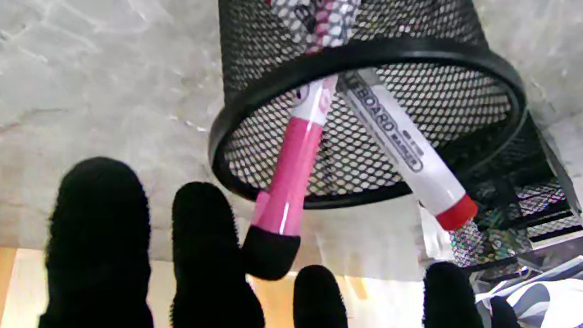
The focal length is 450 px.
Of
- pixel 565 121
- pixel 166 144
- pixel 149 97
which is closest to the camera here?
pixel 149 97

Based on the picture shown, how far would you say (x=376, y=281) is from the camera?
32.97 inches

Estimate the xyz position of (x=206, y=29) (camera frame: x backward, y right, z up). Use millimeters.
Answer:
(-215, -38, 62)

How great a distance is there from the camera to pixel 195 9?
0.20 m

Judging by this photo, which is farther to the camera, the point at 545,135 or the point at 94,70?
the point at 545,135

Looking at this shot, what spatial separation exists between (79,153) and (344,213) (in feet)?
0.86

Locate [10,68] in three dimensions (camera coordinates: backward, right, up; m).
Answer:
(-0.232, -0.128, 0.044)

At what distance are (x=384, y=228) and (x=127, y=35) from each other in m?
0.41

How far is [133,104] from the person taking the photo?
267mm

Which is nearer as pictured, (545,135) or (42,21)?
(42,21)

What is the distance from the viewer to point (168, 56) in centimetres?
23.1

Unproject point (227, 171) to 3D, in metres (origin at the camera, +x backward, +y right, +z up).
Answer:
(-0.132, -0.017, -0.002)

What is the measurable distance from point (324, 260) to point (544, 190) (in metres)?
0.38

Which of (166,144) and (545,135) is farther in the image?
(545,135)

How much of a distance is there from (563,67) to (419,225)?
1.071 ft

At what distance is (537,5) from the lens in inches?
8.26

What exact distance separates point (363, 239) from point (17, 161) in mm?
398

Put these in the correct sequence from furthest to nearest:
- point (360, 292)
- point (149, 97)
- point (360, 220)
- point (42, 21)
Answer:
point (360, 292), point (360, 220), point (149, 97), point (42, 21)

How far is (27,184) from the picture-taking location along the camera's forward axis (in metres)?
0.34

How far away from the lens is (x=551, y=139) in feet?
1.17

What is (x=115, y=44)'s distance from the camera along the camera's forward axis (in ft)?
0.73

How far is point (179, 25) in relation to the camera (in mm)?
212
